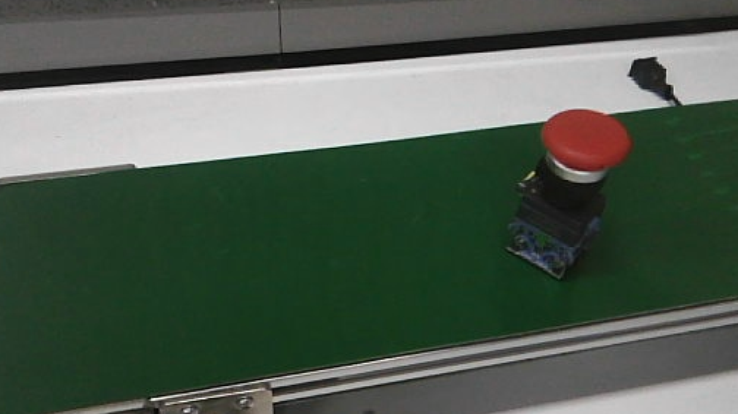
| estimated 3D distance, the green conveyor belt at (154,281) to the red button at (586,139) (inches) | 8.3 |
